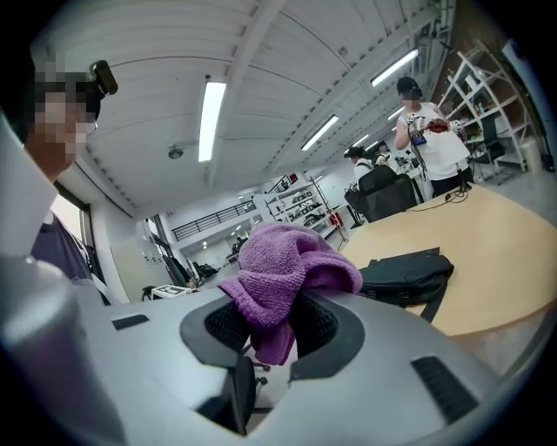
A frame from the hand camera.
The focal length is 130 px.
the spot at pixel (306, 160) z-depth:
181.8in
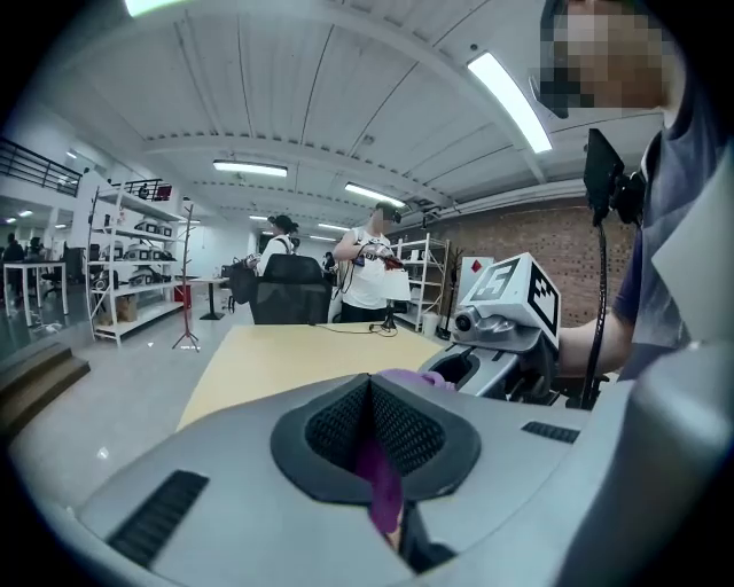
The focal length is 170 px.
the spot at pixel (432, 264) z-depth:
139.0in
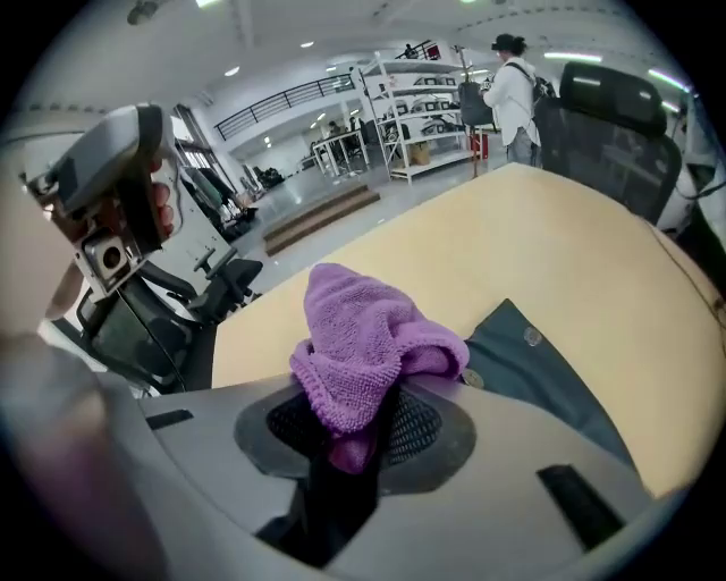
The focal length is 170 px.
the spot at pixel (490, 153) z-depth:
104.0in
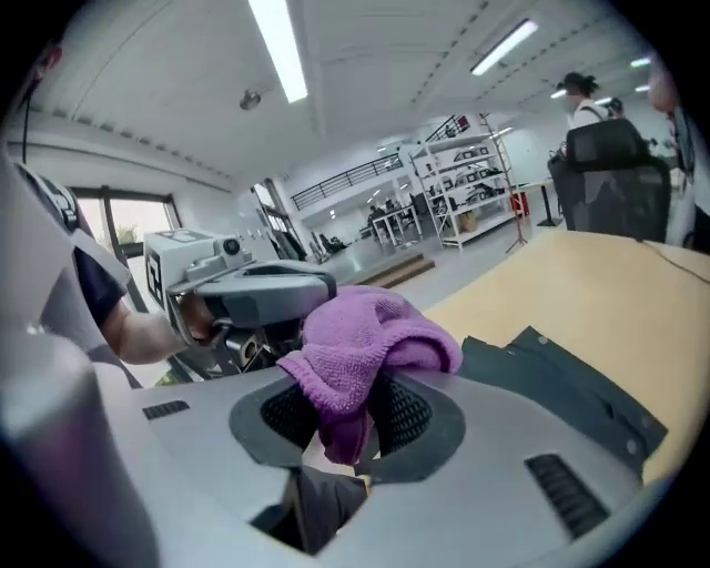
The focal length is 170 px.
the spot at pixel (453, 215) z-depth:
98.9in
